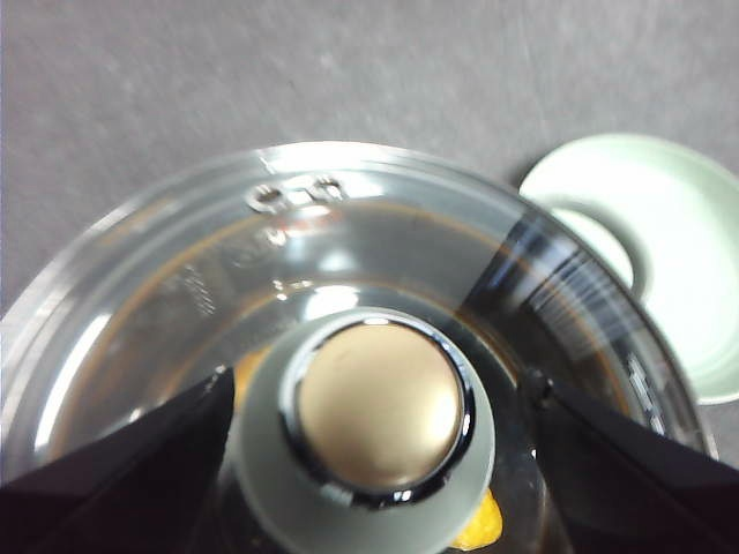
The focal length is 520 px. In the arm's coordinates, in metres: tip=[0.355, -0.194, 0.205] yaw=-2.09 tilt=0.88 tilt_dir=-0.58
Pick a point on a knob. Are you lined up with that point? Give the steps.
Knob: pixel (375, 409)
Where the gripper would land if it went straight down: (377, 383)
Error right in the picture ≈ -0.001 m
Error up in the picture ≈ -0.009 m
Picture right, in the arm's axes = (cos(yaw), sin(yaw)) = (cos(-2.09), sin(-2.09)) = (-0.496, -0.868)
Picture up, in the arm's axes = (-sin(yaw), cos(yaw)) = (0.868, -0.496)
Move = error right × picture right + error up × picture up = -0.001 × (-0.496, -0.868) + (-0.009) × (0.868, -0.496) = (-0.007, 0.005) m
Target = tip + move = (0.355, -0.194) + (-0.007, 0.005) = (0.348, -0.189) m
Distance to move = √((-0.007)² + 0.005²) = 0.009 m
Lined up (within 0.02 m)? 0.009 < 0.02, so yes
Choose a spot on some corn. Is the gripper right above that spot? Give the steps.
Corn: pixel (484, 532)
Where the gripper would land if it went straight down: (377, 383)
Error right in the picture ≈ 0.051 m
Error up in the picture ≈ -0.026 m
Picture right, in the arm's axes = (cos(yaw), sin(yaw)) = (cos(-2.09), sin(-2.09)) = (-0.496, -0.868)
Picture up, in the arm's axes = (-sin(yaw), cos(yaw)) = (0.868, -0.496)
Move = error right × picture right + error up × picture up = 0.051 × (-0.496, -0.868) + (-0.026) × (0.868, -0.496) = (-0.048, -0.031) m
Target = tip + move = (0.355, -0.194) + (-0.048, -0.031) = (0.307, -0.225) m
Distance to move = √((-0.048)² + (-0.031)²) = 0.057 m
Lined up (within 0.02 m)? 0.057 ≥ 0.02, so no
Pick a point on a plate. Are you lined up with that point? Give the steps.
Plate: pixel (658, 255)
Where the gripper would land if it went straight down: (377, 383)
Error right in the picture ≈ 0.213 m
Error up in the picture ≈ 0.157 m
Picture right, in the arm's axes = (cos(yaw), sin(yaw)) = (cos(-2.09), sin(-2.09)) = (-0.496, -0.868)
Picture up, in the arm's axes = (-sin(yaw), cos(yaw)) = (0.868, -0.496)
Move = error right × picture right + error up × picture up = 0.213 × (-0.496, -0.868) + 0.157 × (0.868, -0.496) = (0.031, -0.263) m
Target = tip + move = (0.355, -0.194) + (0.031, -0.263) = (0.386, -0.457) m
Distance to move = √(0.031² + (-0.263)²) = 0.265 m
Lined up (within 0.02 m)? 0.265 ≥ 0.02, so no
